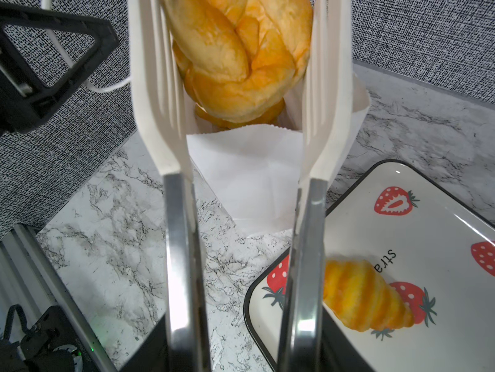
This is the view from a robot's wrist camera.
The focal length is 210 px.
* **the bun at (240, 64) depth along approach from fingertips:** 1.9 inches
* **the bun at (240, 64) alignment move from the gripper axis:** 0.4 inches to the left, 3.5 inches up
